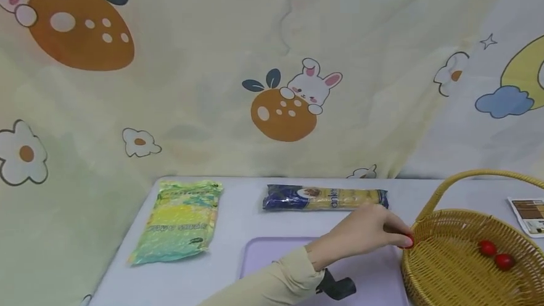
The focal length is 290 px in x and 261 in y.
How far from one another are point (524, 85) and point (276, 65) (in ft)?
1.508

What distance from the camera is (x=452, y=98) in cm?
53.2

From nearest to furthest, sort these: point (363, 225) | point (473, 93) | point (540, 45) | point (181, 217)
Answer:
point (363, 225), point (540, 45), point (473, 93), point (181, 217)

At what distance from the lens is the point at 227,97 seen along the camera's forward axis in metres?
0.574

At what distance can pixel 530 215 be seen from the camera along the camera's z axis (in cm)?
55.6

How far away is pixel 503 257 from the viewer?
47.1cm

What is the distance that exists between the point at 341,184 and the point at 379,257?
21.8 centimetres

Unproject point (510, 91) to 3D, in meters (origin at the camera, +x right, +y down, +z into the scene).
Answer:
(0.456, -0.134, 0.502)

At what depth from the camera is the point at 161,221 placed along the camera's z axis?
0.619 meters

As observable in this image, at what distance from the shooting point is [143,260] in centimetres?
56.7

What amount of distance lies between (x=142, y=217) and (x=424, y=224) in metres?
0.596

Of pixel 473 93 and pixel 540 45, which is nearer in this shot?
pixel 540 45

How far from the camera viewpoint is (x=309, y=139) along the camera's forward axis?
615 millimetres

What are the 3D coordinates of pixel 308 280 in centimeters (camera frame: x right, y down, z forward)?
(4.5, 18.0, 35.1)

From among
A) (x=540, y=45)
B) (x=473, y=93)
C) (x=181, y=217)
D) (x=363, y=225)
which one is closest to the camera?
(x=363, y=225)

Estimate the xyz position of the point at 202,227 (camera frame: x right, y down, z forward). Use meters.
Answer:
(-0.141, 0.170, 0.607)

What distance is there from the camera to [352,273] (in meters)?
0.503

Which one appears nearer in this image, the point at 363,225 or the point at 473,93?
the point at 363,225

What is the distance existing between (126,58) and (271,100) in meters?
0.241

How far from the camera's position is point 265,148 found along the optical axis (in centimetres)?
65.7

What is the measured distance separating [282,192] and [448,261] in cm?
37.8

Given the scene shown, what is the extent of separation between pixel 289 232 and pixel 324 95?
0.316 meters
